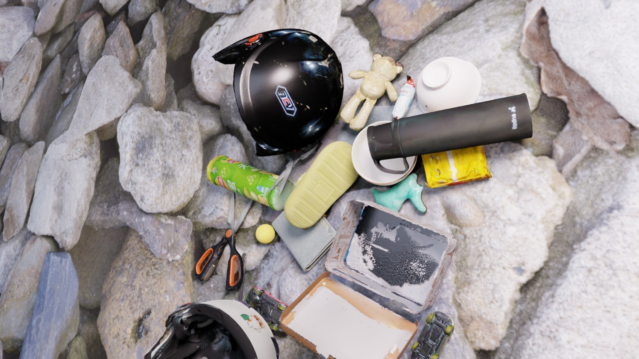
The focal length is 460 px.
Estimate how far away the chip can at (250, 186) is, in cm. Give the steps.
Edge pixels: (208, 163), (287, 197)
Actual size across the view ≈ 18.8 cm
Size in pixels = √((287 - 208)² + (197 - 163)²) = 86 px
Distance = focal length × actual size / size in pixels = 460 × 18.8 / 86 = 100.6 cm
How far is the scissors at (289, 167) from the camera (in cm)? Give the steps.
Edge pixels: (310, 145), (267, 194)
Actual size across the view ≈ 13.3 cm
Size in pixels = √((310 - 267)² + (194 - 145)²) = 65 px
Distance = focal length × actual size / size in pixels = 460 × 13.3 / 65 = 94.1 cm
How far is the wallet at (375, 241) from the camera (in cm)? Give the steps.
Edge pixels: (394, 215), (373, 273)
Actual size across the view ≈ 10.9 cm
Size in pixels = √((394 - 373)² + (273 - 215)²) = 62 px
Distance = focal length × actual size / size in pixels = 460 × 10.9 / 62 = 80.9 cm
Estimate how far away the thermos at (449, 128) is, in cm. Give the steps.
Edge pixels: (370, 154), (530, 113)
Actual size across the view ≈ 26.3 cm
Size in pixels = √((530 - 370)² + (154 - 113)²) = 165 px
Distance = focal length × actual size / size in pixels = 460 × 26.3 / 165 = 73.3 cm
